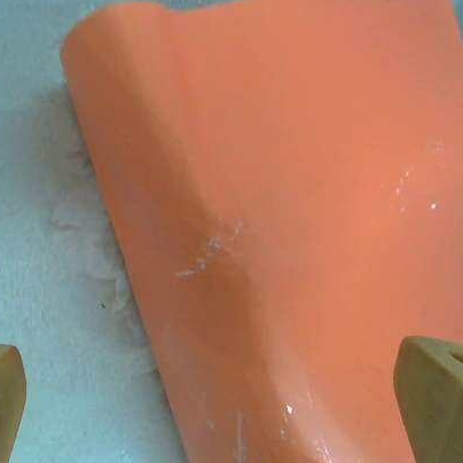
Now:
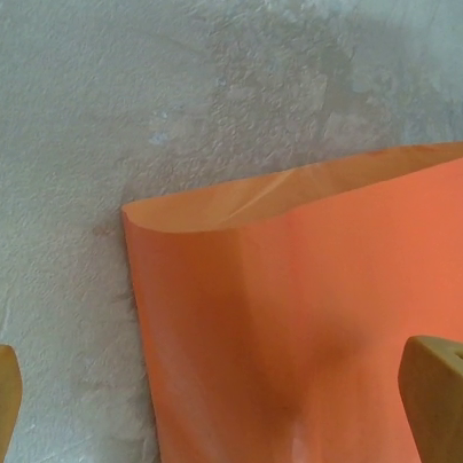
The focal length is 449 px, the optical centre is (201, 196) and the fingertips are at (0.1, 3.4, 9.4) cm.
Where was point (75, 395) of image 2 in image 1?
[45, 234]
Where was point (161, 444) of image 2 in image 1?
[133, 287]
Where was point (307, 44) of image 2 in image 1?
out of view
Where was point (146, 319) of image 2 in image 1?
[100, 170]
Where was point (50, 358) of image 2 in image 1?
[20, 199]
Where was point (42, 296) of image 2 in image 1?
[6, 149]
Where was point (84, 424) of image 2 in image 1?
[57, 261]
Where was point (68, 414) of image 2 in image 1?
[41, 249]
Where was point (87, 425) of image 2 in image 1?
[60, 262]
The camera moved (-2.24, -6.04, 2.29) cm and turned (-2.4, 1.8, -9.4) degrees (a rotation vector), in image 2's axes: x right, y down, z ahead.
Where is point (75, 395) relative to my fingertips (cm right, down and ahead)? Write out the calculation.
Match in image 1: (45, 234)
Lens distortion: small
Without the rotation = (45, 234) rotated by (2.4, -1.8, 9.4) degrees = (27, 188)
Disparity in y = 188 - 395 = -207 px
Pixels from centre = 188 - 196 = -8 px
Depth = (focal length · move down - pixels from centre · move ahead) / disparity = (449 · (-6.04) - (-8) · 2.29) / (-207) = (-2711.96 - (-18.32)) / (-207) = -2693.64 / (-207) = 13.0 cm
Right of the camera = (x - centre x) · depth / focal length = (75 - 201) · 13.0 / 449 = -3.6 cm
Down from the camera = (y - centre y) · depth / focal length = (395 - 196) · 13.0 / 449 = 5.8 cm
From the fingertips = (right, down, depth) - fingertips = (-3.6, 5.8, 13.0) - (0.1, 3.4, 9.4) = (-3.7, 2.4, 3.6) cm
Would closing now pinch that exact spot? no
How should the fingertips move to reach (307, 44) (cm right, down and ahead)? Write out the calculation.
Match in image 1: out of view, so can't triangulate
Estimated depth ≈ 18.3 cm
Right of the camera = (x - centre x) · depth / focal length = (307 - 201) · 18.3 / 449 = 4.3 cm
Down from the camera = (y - centre y) · depth / focal length = (44 - 196) · 18.3 / 449 = -6.2 cm
From the fingertips = (right, down, depth) - fingertips = (4.3, -6.2, 18.3) - (0.1, 3.4, 9.4) = (4.2, -9.6, 8.9) cm
Would closing now pinch that exact spot? no
